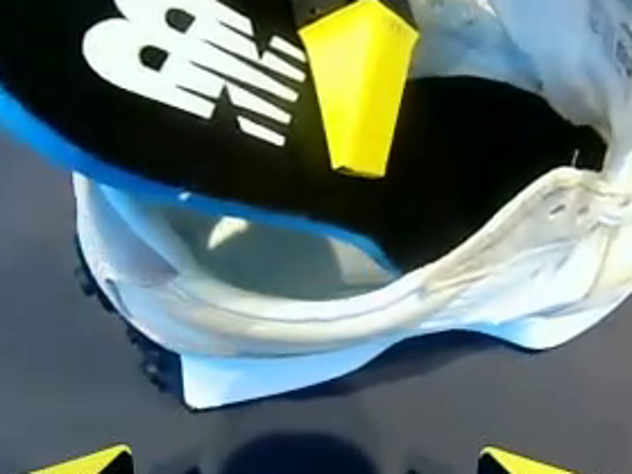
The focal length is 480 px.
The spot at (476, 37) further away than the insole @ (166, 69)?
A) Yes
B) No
A) Yes

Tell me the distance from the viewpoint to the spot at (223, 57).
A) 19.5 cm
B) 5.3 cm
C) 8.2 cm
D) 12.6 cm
C) 8.2 cm

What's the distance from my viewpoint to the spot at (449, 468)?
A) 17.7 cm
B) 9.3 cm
A) 17.7 cm

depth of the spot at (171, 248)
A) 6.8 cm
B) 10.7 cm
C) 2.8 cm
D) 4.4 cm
B) 10.7 cm

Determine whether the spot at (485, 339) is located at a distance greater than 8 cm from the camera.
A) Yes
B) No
A) Yes

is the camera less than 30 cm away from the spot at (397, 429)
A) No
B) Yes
B) Yes

